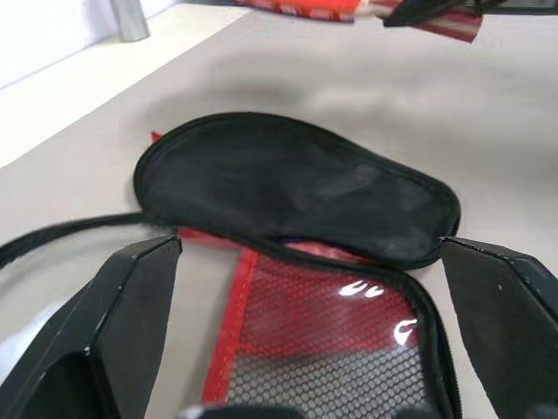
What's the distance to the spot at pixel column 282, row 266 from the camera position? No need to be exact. 0.24 meters
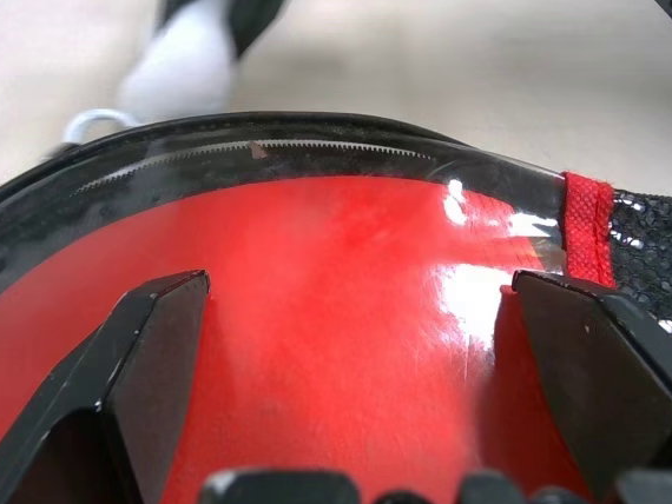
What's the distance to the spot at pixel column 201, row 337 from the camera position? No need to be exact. 0.10 meters
